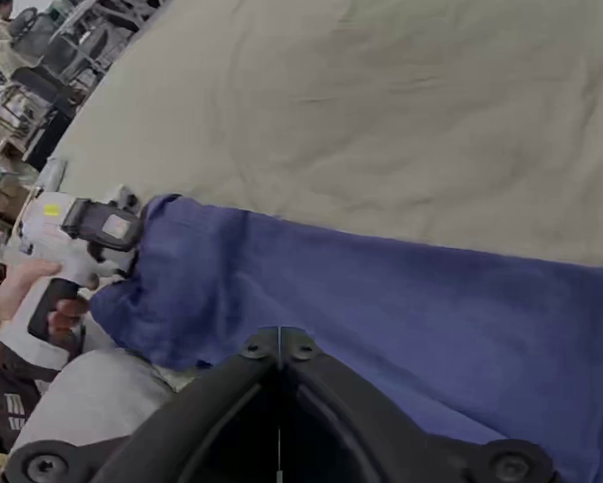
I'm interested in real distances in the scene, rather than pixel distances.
Distance from the spot at (x=382, y=183) to the spot at (x=328, y=13)? A rough figure will do.
Answer:
around 35 cm
Need depth of the spot at (x=328, y=13) from the camera. A rough figure will do.
Answer:
around 45 cm
How far off is the spot at (x=382, y=183) from whoever took this picture? A rough figure will do.
Answer:
around 30 cm
distance camera the spot at (x=500, y=155)
A rough figure will do.
Answer:
around 25 cm
Which is farther out, the spot at (x=333, y=248) or the spot at (x=63, y=57)?
Answer:
the spot at (x=63, y=57)
Give me the depth of the spot at (x=405, y=347). A rough figure will do.
Answer:
around 24 cm
distance from camera to the spot at (x=419, y=283)? A rough figure will do.
Answer:
around 25 cm
